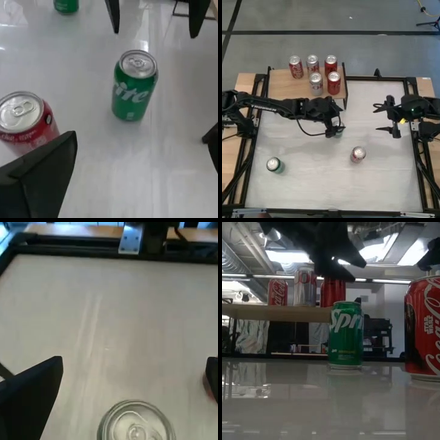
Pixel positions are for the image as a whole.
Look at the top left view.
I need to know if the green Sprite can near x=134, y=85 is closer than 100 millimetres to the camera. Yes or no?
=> No.
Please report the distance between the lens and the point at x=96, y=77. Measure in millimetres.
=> About 426 millimetres.
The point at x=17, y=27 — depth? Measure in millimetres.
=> About 503 millimetres.
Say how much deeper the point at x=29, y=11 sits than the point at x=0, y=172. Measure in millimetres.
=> About 476 millimetres.
